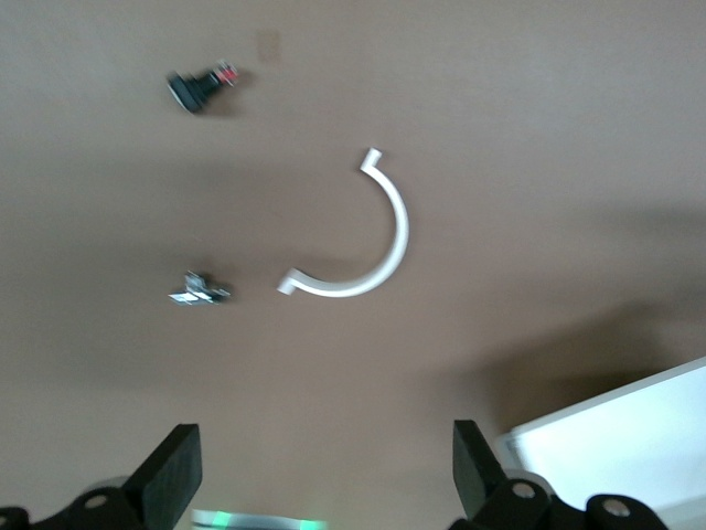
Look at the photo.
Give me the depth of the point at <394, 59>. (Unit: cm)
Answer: 43.3
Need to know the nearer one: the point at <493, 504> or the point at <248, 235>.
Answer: point at <493, 504>
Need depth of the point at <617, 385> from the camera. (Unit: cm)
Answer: 55.9
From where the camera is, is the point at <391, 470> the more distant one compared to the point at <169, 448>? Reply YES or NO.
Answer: YES
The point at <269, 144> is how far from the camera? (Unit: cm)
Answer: 46.1
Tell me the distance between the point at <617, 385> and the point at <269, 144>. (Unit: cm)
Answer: 53.4
